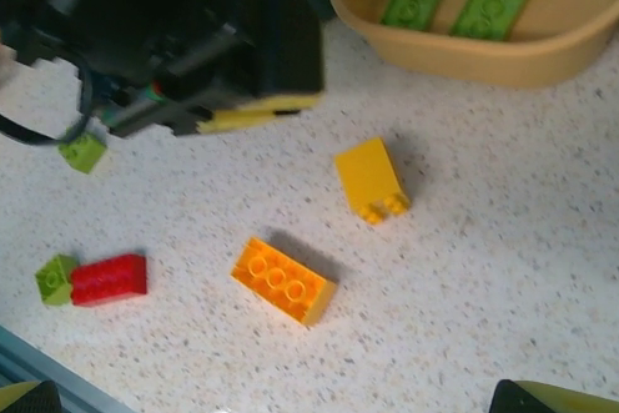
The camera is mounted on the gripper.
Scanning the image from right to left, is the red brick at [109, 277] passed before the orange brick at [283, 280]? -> no
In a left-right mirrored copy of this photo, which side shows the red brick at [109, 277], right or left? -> right
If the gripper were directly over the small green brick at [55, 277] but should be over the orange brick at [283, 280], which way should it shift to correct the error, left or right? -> right
